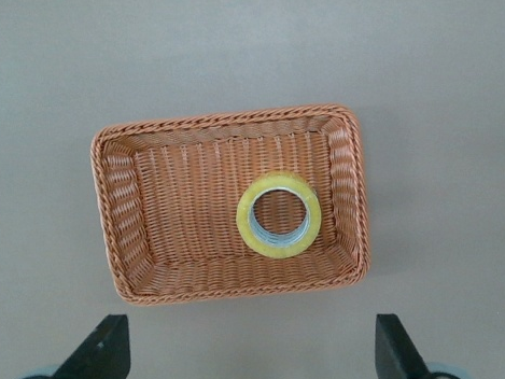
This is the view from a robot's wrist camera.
Moving straight along its axis, the tool tip reaches the level of the tape after 15.5 inches.
